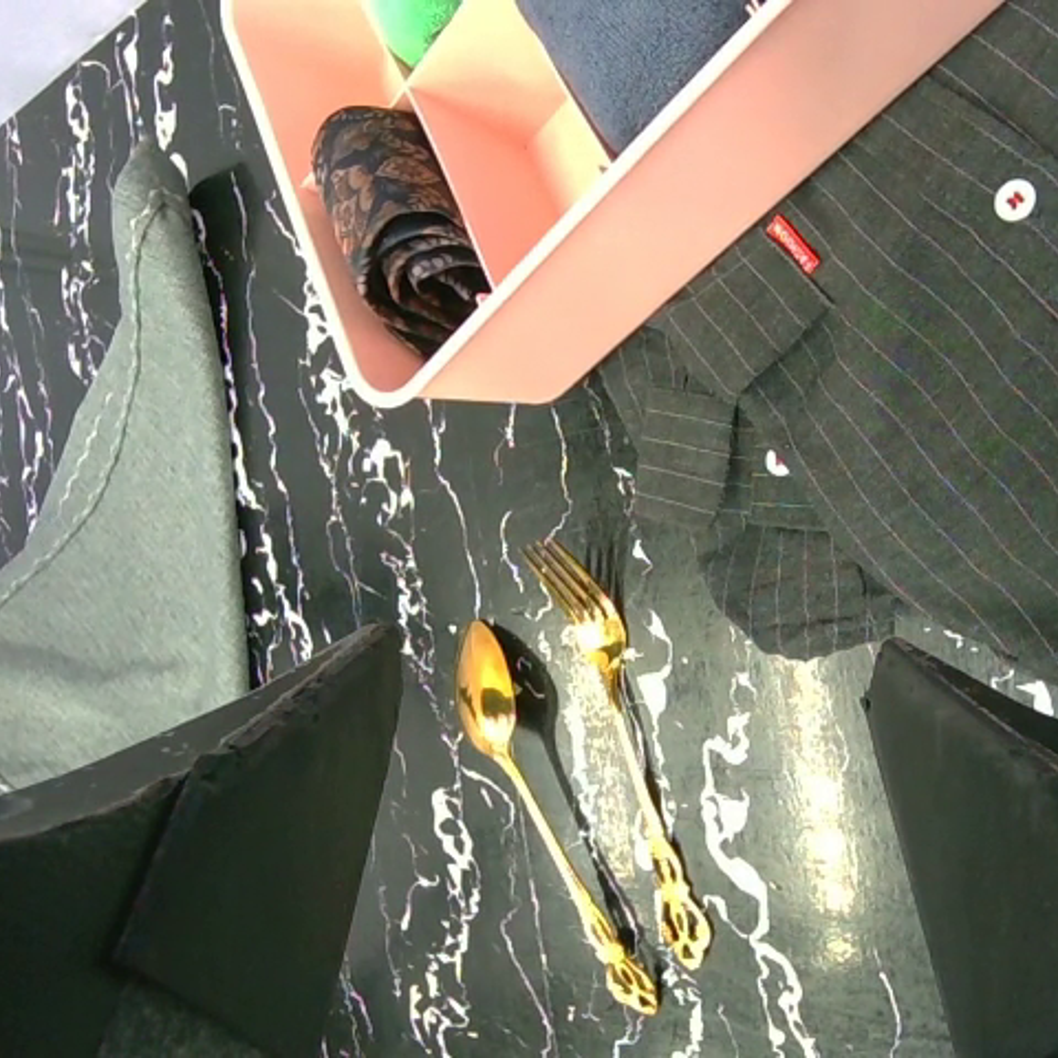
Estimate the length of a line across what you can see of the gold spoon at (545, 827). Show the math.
Actual size ≈ 19.0 cm
Edges: (461, 642), (626, 1003)
Size in pixels = √((626 - 461)² + (1003 - 642)²) = 397 px
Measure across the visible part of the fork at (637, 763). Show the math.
Actual size ≈ 19.5 cm
Edges: (557, 542), (705, 950)
Size in pixels = √((705 - 557)² + (950 - 542)²) = 434 px
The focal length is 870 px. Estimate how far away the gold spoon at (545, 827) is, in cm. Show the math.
Distance = focal length · actual size / size in pixels = 870 · 19.0 / 397 = 41.6 cm
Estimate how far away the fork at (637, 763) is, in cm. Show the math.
Distance = focal length · actual size / size in pixels = 870 · 19.5 / 434 = 39.1 cm
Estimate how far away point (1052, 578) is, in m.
0.26
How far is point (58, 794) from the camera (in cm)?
8.0
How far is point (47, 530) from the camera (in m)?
0.66
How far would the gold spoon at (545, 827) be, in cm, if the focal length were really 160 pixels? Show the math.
Distance = focal length · actual size / size in pixels = 160 · 19.0 / 397 = 7.7 cm
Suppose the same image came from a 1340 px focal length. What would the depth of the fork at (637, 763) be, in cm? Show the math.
Distance = focal length · actual size / size in pixels = 1340 · 19.5 / 434 = 60.2 cm
